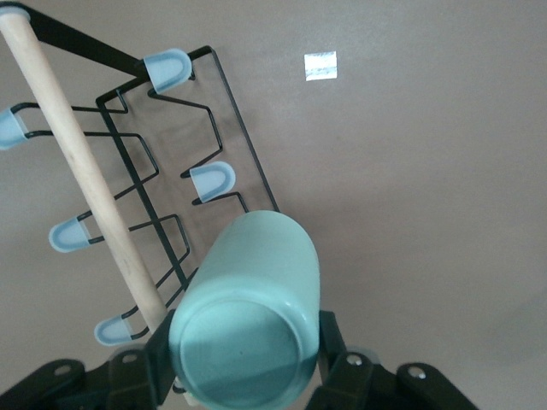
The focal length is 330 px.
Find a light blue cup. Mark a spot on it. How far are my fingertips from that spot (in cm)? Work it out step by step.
Where the fingertips would meet: pixel (253, 326), depth ≈ 16.4 cm
Light blue cup: pixel (244, 332), depth ≈ 11.8 cm
Forward = object depth - fingertip depth = 11.8 - 16.4 = -4.6 cm
Right of the fingertips ≈ -0.1 cm
Down from the fingertips ≈ -1.4 cm
Straight-line distance = √(forward² + right² + down²) = √((-4.6)² + (-0.1)² + (-1.4)²) = 4.8 cm
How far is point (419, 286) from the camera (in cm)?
35.1
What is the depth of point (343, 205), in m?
0.340
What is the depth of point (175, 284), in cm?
37.6
